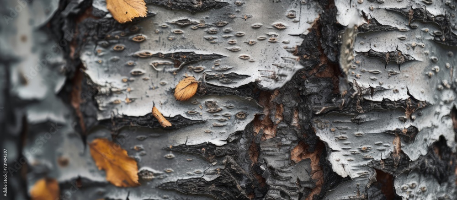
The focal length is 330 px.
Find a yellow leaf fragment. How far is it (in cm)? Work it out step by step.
Pixel: (114, 163)
Edges: (93, 140), (136, 185)
Span in the image = sqrt((136 - 93)**2 + (185 - 140)**2) = 62 px
True span ~ 3.3 cm
Distance = focal length * true span / span in the image = 330 * 3.3 / 62 = 17.6 cm
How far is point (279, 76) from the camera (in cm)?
15.6
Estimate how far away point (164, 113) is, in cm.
16.3
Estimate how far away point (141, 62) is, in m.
0.164
